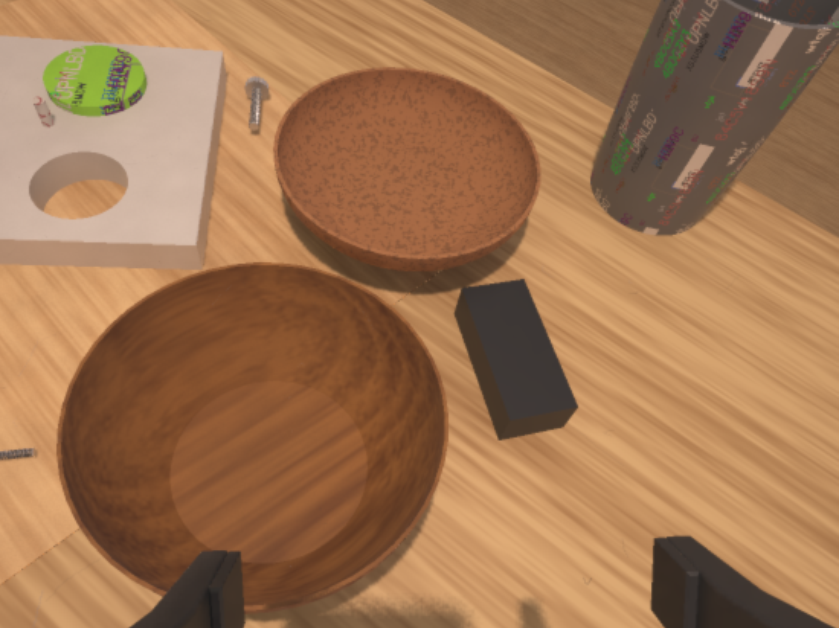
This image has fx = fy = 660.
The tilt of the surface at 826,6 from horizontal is 90°.
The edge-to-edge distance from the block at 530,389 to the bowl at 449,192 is 1.1 cm.
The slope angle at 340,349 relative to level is 57°.
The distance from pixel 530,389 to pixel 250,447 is 12.7 cm.
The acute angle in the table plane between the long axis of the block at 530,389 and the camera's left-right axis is 75°.
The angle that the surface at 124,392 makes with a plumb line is 25°.
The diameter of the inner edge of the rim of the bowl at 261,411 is 13.4 cm.
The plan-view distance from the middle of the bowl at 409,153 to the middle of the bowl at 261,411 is 17.3 cm.
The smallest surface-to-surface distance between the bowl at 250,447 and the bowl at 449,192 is 3.7 cm.
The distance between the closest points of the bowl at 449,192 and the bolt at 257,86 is 3.5 cm.
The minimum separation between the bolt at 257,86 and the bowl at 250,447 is 14.9 cm.
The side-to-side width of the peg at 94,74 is 5.2 cm.
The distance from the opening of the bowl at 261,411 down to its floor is 5.3 cm.
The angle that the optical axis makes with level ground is 55°.
